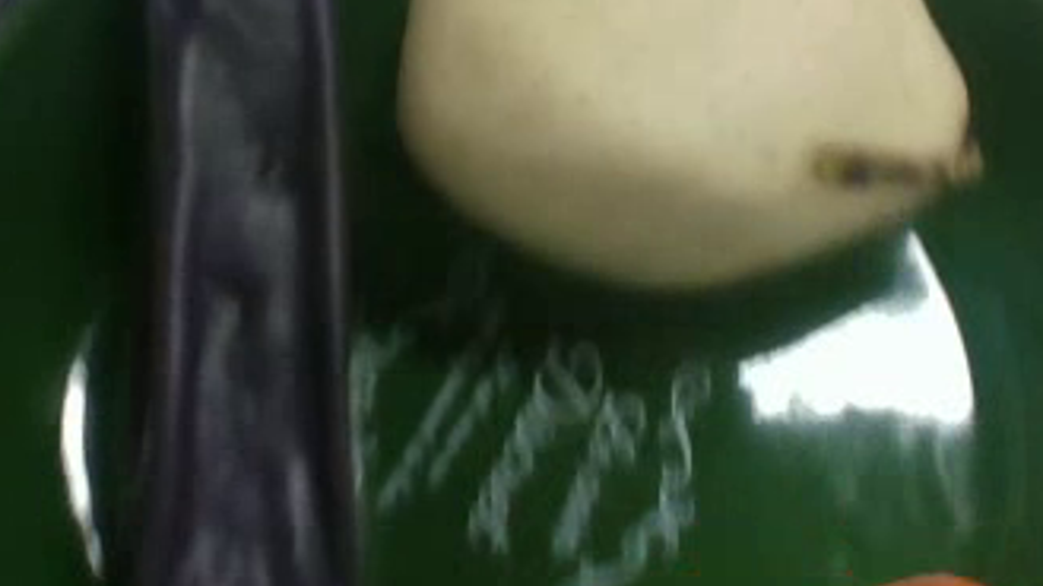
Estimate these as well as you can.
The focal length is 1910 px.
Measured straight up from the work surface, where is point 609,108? roughly 6.0 cm
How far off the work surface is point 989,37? roughly 2.4 cm
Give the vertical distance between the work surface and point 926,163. roughly 4.6 cm
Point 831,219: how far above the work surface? roughly 4.2 cm
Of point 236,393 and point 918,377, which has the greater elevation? point 236,393
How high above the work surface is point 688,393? roughly 0.0 cm
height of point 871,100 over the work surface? roughly 5.4 cm
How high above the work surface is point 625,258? roughly 3.1 cm
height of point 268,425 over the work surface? roughly 4.4 cm
